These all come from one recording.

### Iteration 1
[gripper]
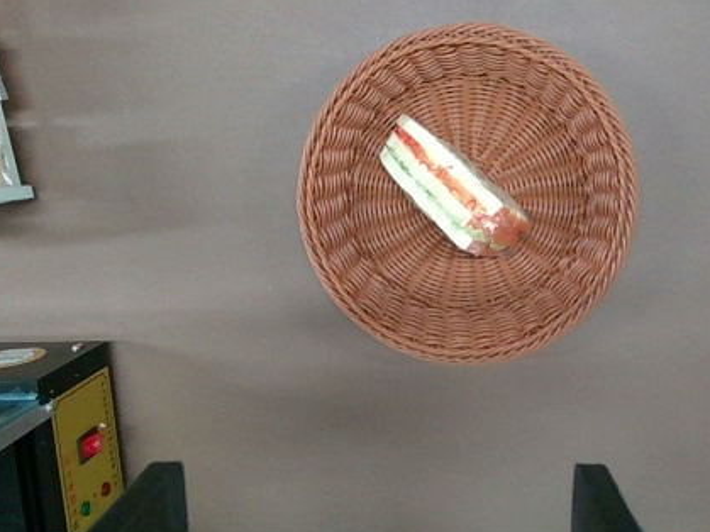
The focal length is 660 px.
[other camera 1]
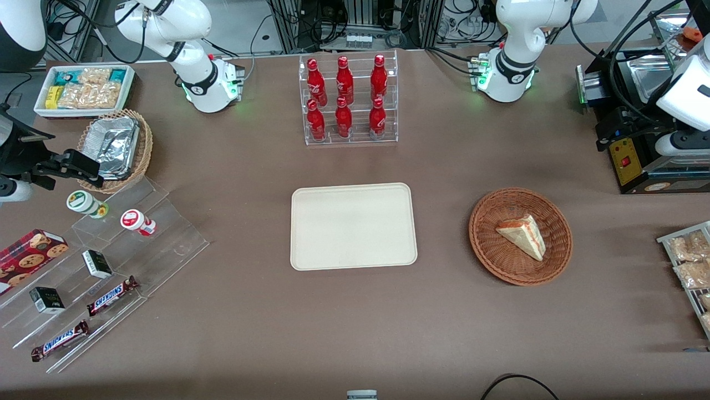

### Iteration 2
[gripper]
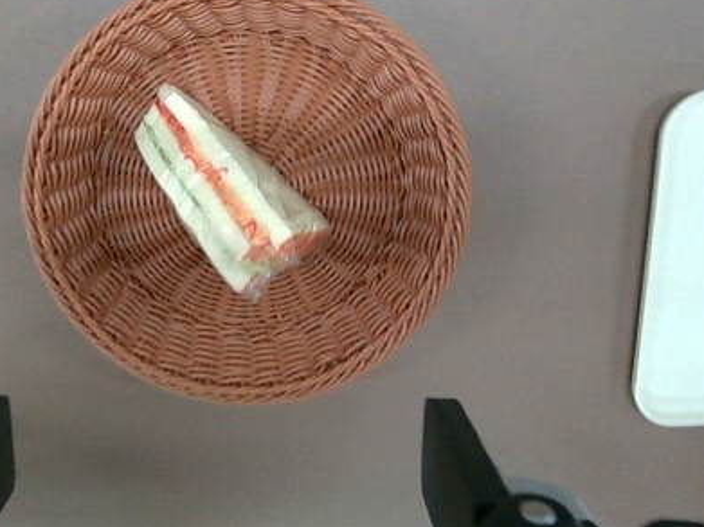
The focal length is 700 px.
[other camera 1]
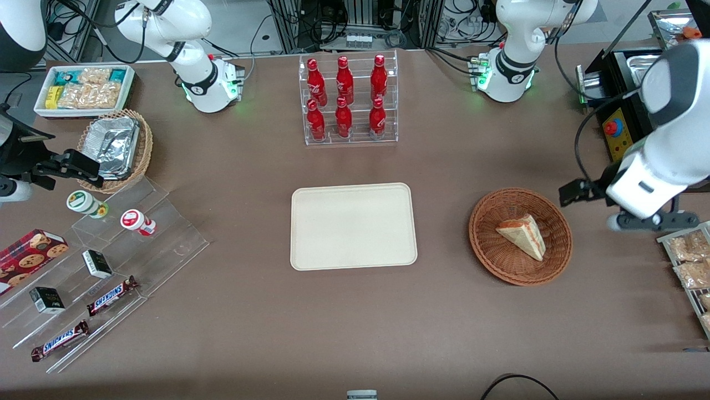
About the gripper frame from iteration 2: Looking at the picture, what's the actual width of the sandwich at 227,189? Roughly 5.9 cm.
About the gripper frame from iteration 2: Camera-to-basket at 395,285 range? Looks like 49.2 cm.
